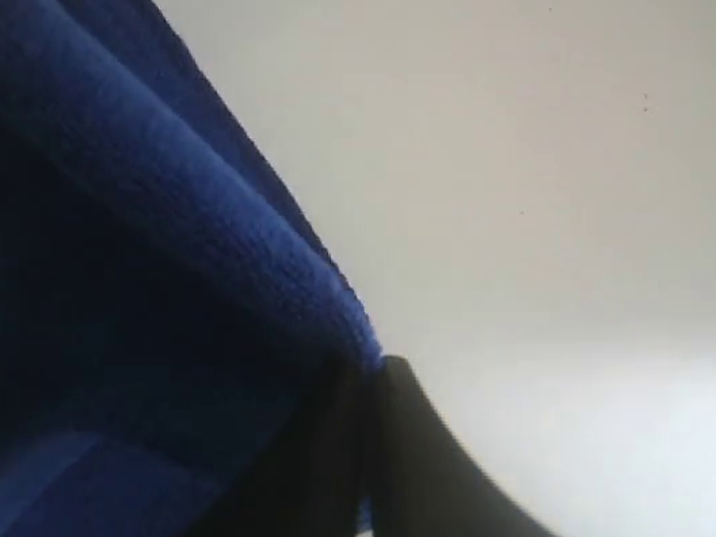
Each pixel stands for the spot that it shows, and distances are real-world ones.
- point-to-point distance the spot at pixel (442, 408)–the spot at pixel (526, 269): 62mm
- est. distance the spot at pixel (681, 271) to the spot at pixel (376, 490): 240mm
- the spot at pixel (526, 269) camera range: 246mm
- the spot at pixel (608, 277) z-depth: 267mm
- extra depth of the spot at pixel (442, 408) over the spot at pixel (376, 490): 125mm
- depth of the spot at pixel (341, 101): 215mm
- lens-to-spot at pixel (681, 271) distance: 290mm
